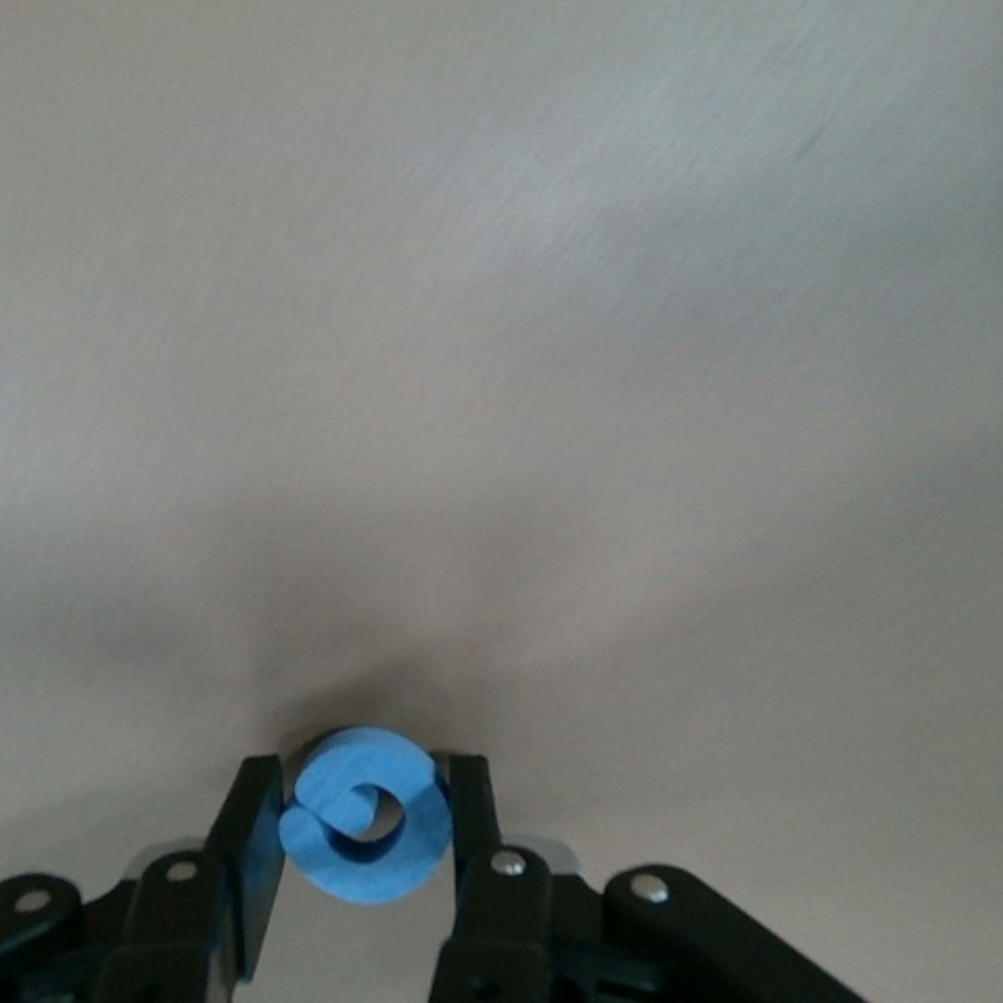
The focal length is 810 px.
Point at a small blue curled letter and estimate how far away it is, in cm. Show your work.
Position in the image: (358, 818)
Endpoints: (336, 895), (405, 736)
Size in pixels = sqrt((405 - 336)**2 + (895 - 736)**2) = 173 px
Physical size ~ 3.3 cm
Depth = focal length * physical size / size in pixels = 810 * 3.3 / 173 = 15.5 cm
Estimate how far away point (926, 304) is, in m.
0.15
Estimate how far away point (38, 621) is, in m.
0.16
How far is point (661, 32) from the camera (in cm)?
14.6
